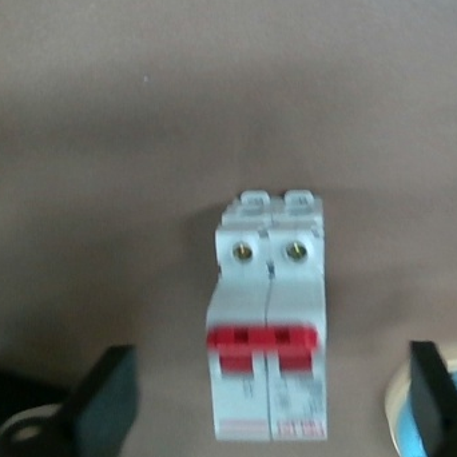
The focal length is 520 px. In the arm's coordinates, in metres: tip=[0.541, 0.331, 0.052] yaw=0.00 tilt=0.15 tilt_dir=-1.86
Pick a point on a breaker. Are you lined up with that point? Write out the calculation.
Breaker: at (267, 313)
Spot straight below the gripper: (272, 357)
Offset right in the image ~ 0.000 m
Offset up in the image ~ 0.020 m
Image right, in the arm's axes = (cos(yaw), sin(yaw)) = (cos(0.00), sin(0.00)) = (1.000, 0.000)
Image up, in the arm's axes = (-sin(yaw), cos(yaw)) = (0.000, 1.000)
Move = offset right * image right + offset up * image up = 0.000 * (1.000, 0.000) + 0.020 * (0.000, 1.000) = (0.000, 0.020) m
New position = tip + move = (0.541, 0.331) + (0.000, 0.020) = (0.541, 0.351) m
Distance to move = sqrt(0.000**2 + 0.020**2) = 0.02000 m
Lined up (within 0.02 m)? 0.02000 >= 0.02, so no
